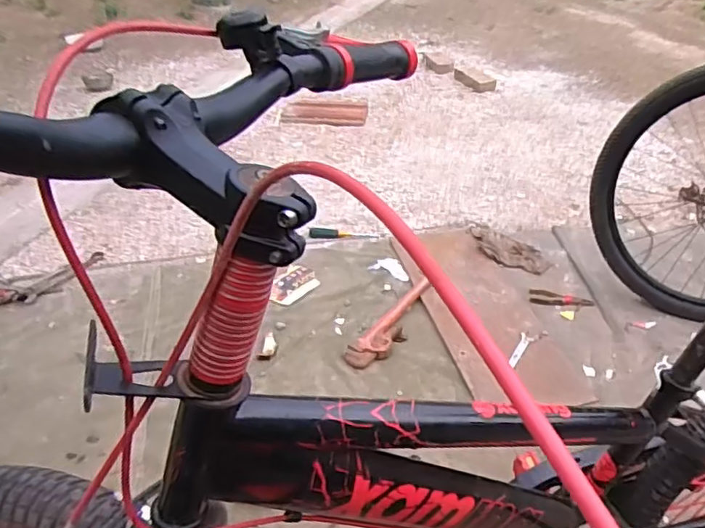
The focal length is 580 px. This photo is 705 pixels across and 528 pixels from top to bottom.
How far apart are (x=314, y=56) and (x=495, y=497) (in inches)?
16.88

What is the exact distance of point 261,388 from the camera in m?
1.268

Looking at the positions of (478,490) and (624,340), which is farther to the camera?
(624,340)

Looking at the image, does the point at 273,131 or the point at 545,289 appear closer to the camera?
the point at 545,289

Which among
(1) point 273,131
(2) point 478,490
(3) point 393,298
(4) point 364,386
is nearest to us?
(2) point 478,490

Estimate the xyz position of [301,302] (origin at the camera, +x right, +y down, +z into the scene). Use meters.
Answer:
(-0.120, 0.096, 1.477)

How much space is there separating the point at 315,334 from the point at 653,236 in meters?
1.106

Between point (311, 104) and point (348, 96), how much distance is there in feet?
0.868

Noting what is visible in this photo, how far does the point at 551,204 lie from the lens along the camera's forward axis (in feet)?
6.312

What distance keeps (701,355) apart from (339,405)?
0.351 metres

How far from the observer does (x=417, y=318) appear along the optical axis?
1429 millimetres

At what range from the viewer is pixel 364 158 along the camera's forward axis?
2181mm

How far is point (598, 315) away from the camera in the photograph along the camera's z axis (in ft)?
4.630

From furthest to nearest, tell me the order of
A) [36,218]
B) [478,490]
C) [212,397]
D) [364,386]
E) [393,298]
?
1. [36,218]
2. [393,298]
3. [364,386]
4. [478,490]
5. [212,397]

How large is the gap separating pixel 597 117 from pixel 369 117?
104.0 cm

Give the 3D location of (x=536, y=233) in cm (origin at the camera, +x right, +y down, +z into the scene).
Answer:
(57.1, -9.6, 174.3)

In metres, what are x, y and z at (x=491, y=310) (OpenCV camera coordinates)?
(0.353, 0.118, 1.432)

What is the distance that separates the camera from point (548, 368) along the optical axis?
1.283 meters

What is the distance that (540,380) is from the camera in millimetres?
1257

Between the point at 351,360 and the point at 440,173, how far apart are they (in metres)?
0.978

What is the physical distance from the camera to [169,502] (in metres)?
0.421

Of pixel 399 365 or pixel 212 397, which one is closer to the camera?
pixel 212 397

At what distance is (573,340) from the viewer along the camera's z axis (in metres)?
1.351
